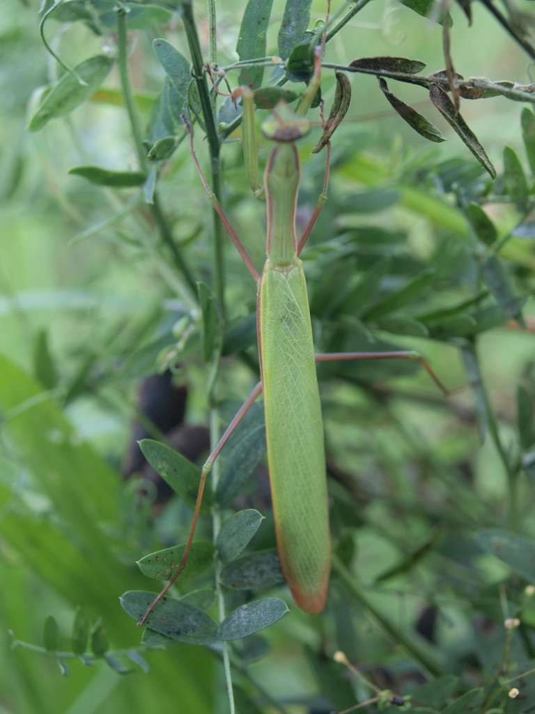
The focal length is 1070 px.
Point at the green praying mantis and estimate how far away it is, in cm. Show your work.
Location: (284, 360)
Opposite edges: (305, 608), (318, 47)
Apparent span = √((318 − 305)² + (608 − 47)²) = 561 px
Real span ≈ 8.4 cm
Distance = focal length × real span ÷ apparent span = 1070 × 8.4 ÷ 561 = 16.0 cm
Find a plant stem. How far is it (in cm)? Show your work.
Location: (143, 153)
Opposite edges: (119, 8), (194, 297)
Apparent span = √((194 − 119)² + (297 − 8)²) = 299 px
Real span ≈ 4.5 cm
Distance = focal length × real span ÷ apparent span = 1070 × 4.5 ÷ 299 = 16.1 cm
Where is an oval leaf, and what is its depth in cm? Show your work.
Location: (171, 618)
Opposite edges: (120, 597), (216, 636)
Apparent span = √((216 − 120)² + (636 − 597)²) = 104 px
Real span ≈ 1.4 cm
Distance = focal length × real span ÷ apparent span = 1070 × 1.4 ÷ 104 = 14.4 cm
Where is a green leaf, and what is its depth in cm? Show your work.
Location: (242, 454)
Opposite edges: (223, 505), (261, 406)
Apparent span = √((261 − 223)² + (505 − 406)²) = 106 px
Real span ≈ 1.6 cm
Distance = focal length × real span ÷ apparent span = 1070 × 1.6 ÷ 106 = 16.2 cm
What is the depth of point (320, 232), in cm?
19.7
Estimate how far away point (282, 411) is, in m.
0.16
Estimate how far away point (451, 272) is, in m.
0.20
